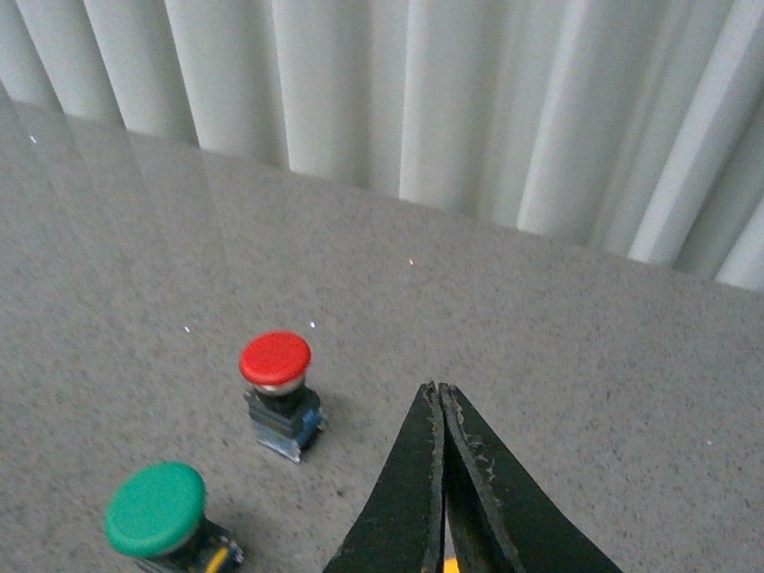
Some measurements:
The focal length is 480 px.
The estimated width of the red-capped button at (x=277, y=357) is 36 mm.
